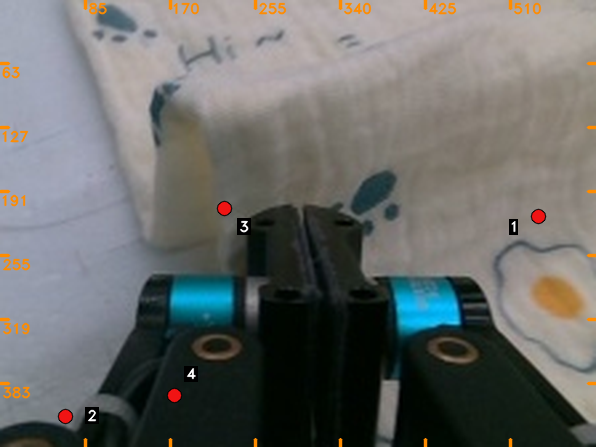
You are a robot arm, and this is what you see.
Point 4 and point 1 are 3.6 inches apart.
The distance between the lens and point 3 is 3.9 inches.
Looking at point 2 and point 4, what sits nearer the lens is point 4.
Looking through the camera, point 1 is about 4.9 inches away.
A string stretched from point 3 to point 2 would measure 1.9 inches.
